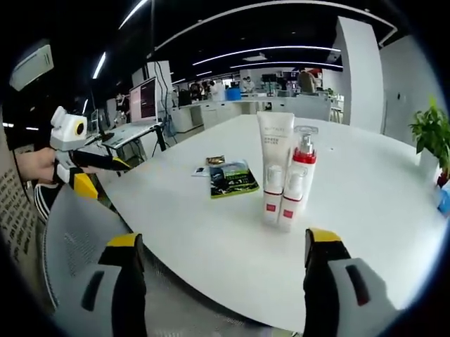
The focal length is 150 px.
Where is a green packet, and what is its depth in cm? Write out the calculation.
Pixel: (232, 178)
Edges: (211, 182), (252, 174)
Span in pixels = sqrt((252 - 211)**2 + (182 - 174)**2) = 42 px
True span ~ 11.2 cm
Distance from the camera = focal length * true span / span in pixels = 150 * 11.2 / 42 = 40.0 cm
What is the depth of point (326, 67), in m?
3.383
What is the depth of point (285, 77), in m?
3.915
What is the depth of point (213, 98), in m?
2.960
